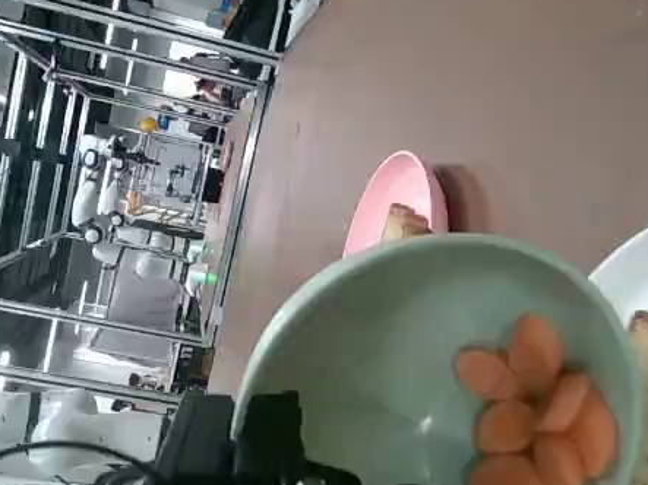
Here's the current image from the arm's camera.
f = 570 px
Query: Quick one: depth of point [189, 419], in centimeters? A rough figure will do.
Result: 13
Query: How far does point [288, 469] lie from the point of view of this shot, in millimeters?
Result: 104
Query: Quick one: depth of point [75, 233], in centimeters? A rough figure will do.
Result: 382
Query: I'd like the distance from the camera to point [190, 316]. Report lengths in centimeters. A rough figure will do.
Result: 389
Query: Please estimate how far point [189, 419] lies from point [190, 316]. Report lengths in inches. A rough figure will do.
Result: 154
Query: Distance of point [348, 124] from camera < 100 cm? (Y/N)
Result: Y
